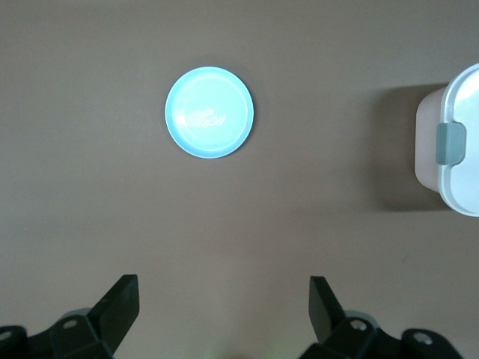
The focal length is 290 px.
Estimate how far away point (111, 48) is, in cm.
60.7
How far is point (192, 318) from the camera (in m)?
0.69
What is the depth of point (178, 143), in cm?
61.1
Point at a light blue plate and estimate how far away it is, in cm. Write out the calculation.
Location: (208, 108)
Endpoints: (209, 66), (209, 158)
Size in the image = 158 - 66 = 92 px
Physical size: about 18.5 cm
Distance = focal length * physical size / size in the image = 290 * 18.5 / 92 = 58.3 cm
